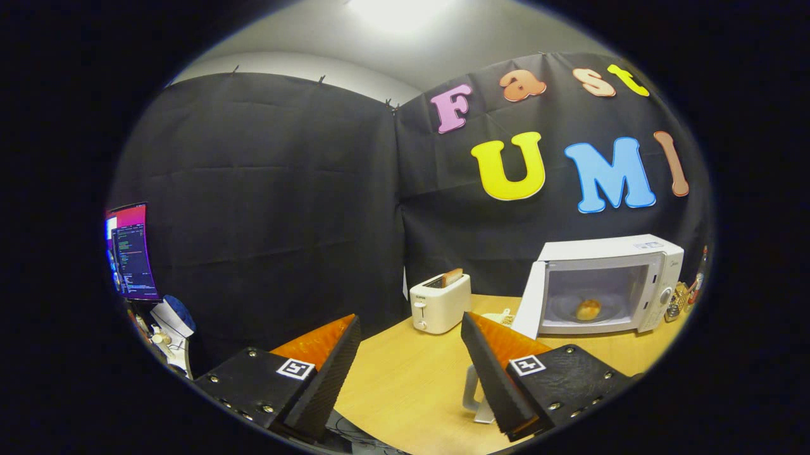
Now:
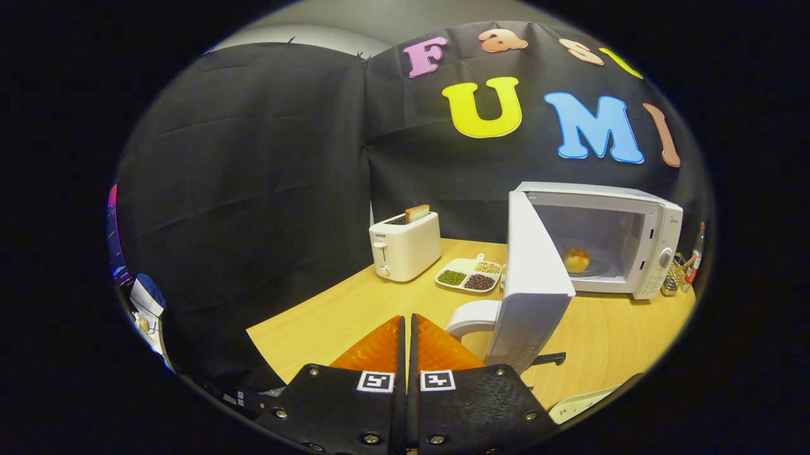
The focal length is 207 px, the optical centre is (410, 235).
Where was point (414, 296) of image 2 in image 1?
[447, 346]
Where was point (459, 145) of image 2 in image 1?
[488, 206]
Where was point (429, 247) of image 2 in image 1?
[461, 305]
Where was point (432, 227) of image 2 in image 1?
[465, 289]
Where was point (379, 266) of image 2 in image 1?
[417, 322]
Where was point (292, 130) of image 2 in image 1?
[332, 186]
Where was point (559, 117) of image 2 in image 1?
[579, 172]
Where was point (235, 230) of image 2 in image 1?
[276, 277]
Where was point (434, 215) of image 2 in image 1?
[466, 277]
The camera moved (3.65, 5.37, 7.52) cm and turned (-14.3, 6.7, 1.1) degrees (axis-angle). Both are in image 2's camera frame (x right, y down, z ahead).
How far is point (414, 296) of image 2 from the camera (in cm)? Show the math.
In image 1: (447, 346)
Lens distortion: too large to triangulate
Depth: about 47.6 cm
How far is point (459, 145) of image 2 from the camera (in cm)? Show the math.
In image 1: (488, 206)
Lens distortion: too large to triangulate
Depth: about 71.3 cm
